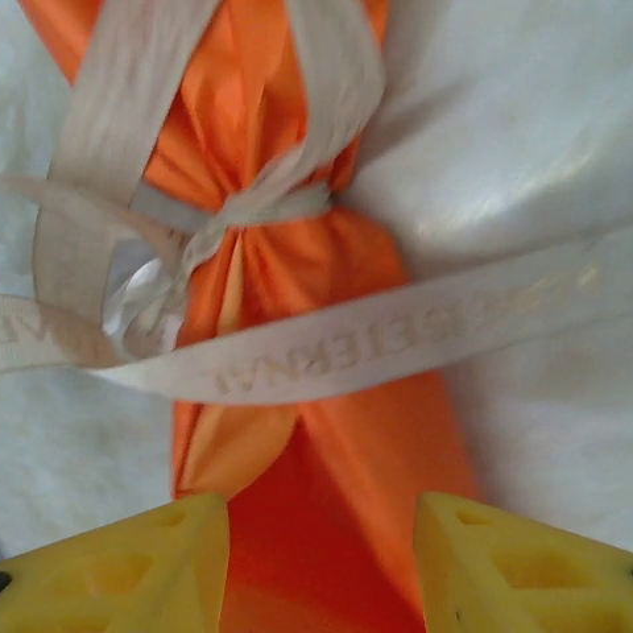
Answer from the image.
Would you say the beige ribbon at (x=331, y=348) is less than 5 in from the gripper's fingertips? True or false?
true

